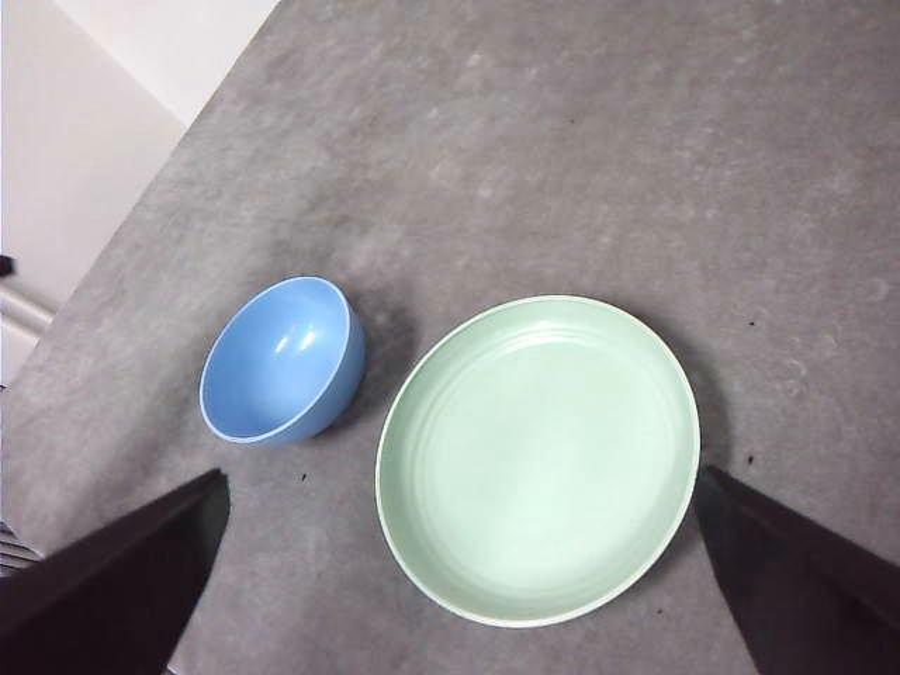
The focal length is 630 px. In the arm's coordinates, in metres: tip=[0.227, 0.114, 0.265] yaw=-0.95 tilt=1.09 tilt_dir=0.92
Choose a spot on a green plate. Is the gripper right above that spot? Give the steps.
Green plate: pixel (539, 450)
Spot straight below the gripper: below the image
Offset right in the image ~ -0.073 m
Offset up in the image ~ 0.123 m
Image right, in the arm's axes = (cos(yaw), sin(yaw)) = (cos(-0.95), sin(-0.95)) = (0.582, -0.813)
Image up, in the arm's axes = (-sin(yaw), cos(yaw)) = (0.813, 0.582)
Move = offset right * image right + offset up * image up = -0.073 * (0.582, -0.813) + 0.123 * (0.813, 0.582) = (0.058, 0.131) m
New position = tip + move = (0.227, 0.114) + (0.058, 0.131) = (0.285, 0.245) m
Length of the move = sqrt(0.058**2 + 0.131**2) = 0.143 m
Lined up (within 0.02 m)? 0.143 >= 0.02, so no
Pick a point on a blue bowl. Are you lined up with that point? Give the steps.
Blue bowl: pixel (286, 364)
Spot straight below the gripper: below the image
Offset right in the image ~ -0.280 m
Offset up in the image ~ 0.240 m
Image right, in the arm's axes = (cos(yaw), sin(yaw)) = (cos(-0.95), sin(-0.95)) = (0.582, -0.813)
Image up, in the arm's axes = (-sin(yaw), cos(yaw)) = (0.813, 0.582)
Move = offset right * image right + offset up * image up = -0.280 * (0.582, -0.813) + 0.240 * (0.813, 0.582) = (0.032, 0.367) m
New position = tip + move = (0.227, 0.114) + (0.032, 0.367) = (0.259, 0.481) m
Length of the move = sqrt(0.032**2 + 0.367**2) = 0.368 m
Lined up (within 0.02 m)? 0.368 >= 0.02, so no
